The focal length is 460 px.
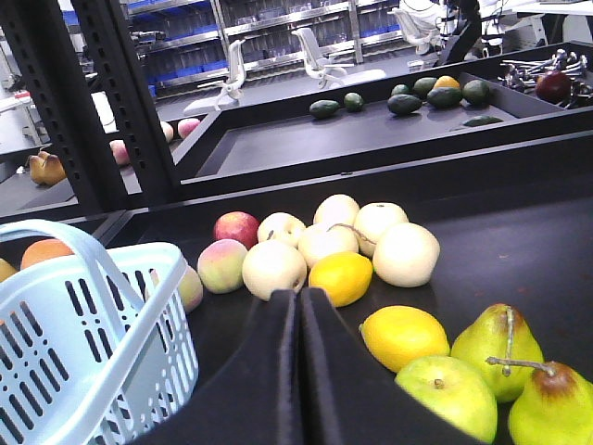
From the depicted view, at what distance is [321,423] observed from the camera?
7.0 cm

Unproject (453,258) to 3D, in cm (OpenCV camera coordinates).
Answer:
(21.7, 6.7, 62.5)

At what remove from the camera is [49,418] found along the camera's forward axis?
494mm

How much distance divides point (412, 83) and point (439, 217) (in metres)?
0.893

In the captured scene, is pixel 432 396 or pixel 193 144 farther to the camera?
pixel 193 144

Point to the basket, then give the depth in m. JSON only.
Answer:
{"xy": [83, 352], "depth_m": 0.538}

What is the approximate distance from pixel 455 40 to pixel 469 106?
127.4 cm

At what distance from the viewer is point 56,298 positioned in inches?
20.23

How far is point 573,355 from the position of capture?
43.5 cm

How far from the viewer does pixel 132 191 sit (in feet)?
3.221

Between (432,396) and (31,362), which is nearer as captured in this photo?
(432,396)

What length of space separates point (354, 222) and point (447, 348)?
0.269 metres

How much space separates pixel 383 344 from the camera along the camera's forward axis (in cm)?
44.1

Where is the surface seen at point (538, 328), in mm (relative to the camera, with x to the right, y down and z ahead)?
(252, 123, 475)

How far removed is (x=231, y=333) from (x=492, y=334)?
31.8 cm

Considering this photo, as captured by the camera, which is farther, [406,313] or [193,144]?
[193,144]

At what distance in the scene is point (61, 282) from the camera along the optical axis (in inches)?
20.12

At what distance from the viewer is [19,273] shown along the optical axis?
497mm
